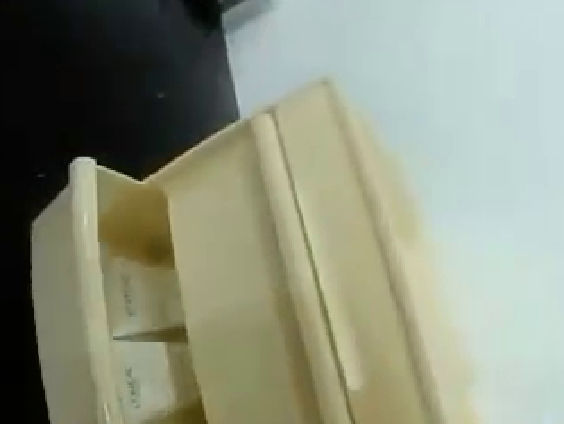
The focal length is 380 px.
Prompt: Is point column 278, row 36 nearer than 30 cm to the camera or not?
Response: no

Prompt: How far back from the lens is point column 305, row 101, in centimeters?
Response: ~13.2 cm

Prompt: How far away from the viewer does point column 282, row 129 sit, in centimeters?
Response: ~13.4 cm

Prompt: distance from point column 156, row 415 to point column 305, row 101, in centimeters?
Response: ~12.6 cm

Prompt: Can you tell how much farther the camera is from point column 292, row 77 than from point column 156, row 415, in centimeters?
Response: ~30.2 cm

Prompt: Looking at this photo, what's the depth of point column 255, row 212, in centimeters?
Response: ~13.2 cm

